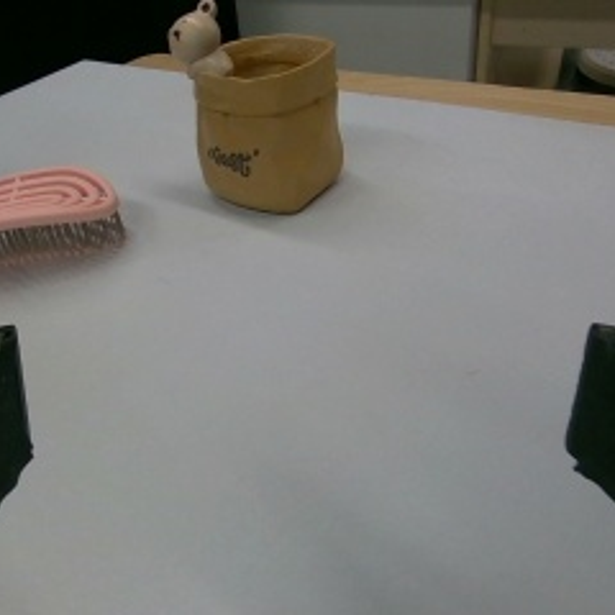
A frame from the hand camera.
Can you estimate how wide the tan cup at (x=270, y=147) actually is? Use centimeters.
7.7 cm
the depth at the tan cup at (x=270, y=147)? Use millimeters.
287 mm
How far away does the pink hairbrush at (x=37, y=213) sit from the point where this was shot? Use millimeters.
290 mm
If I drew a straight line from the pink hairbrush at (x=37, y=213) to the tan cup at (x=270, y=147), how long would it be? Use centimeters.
12.6 cm
